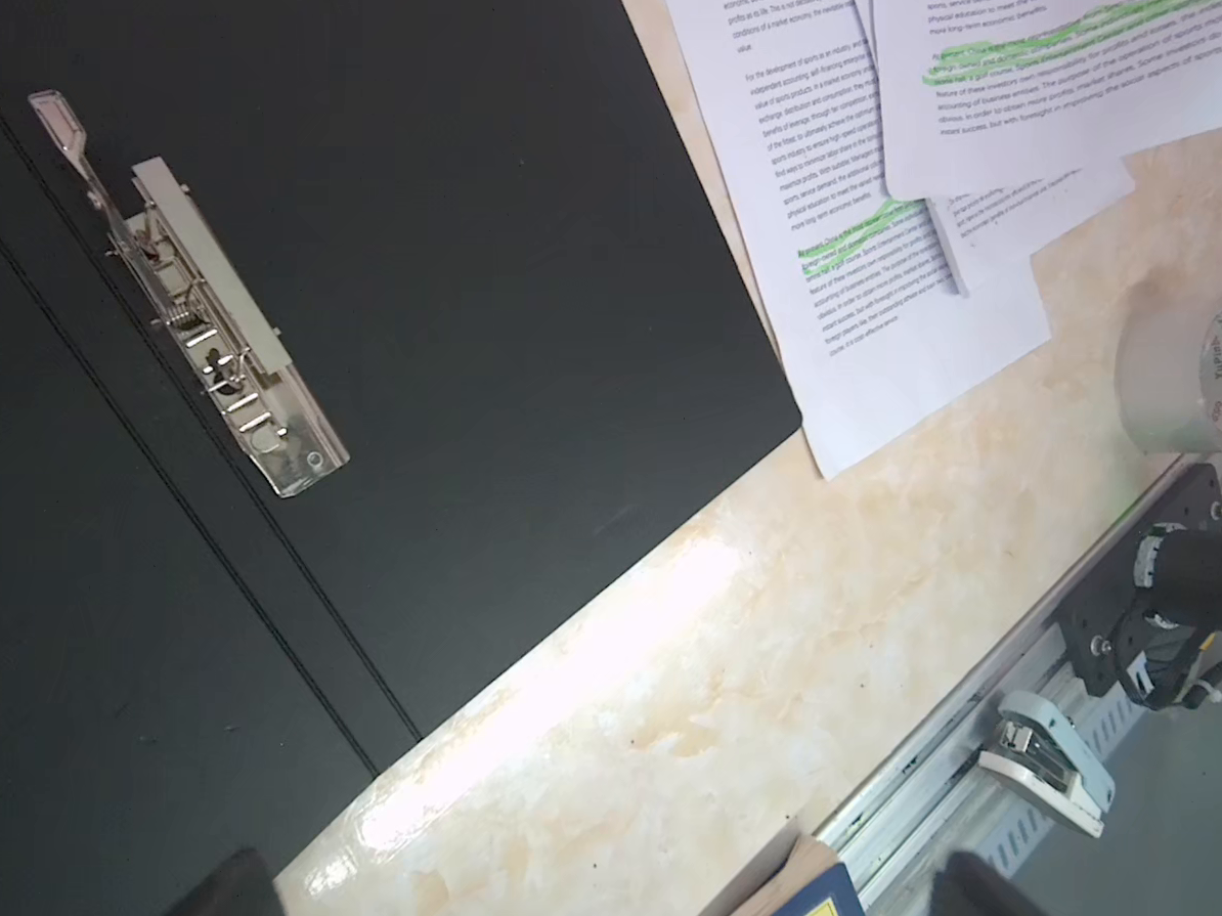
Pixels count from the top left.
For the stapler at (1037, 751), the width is 5 centimetres.
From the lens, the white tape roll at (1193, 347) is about 45 centimetres away.
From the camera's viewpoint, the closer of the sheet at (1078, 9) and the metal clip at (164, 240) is the metal clip.
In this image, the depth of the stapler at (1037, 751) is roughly 41 centimetres.
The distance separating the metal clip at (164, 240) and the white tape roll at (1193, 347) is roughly 58 centimetres.
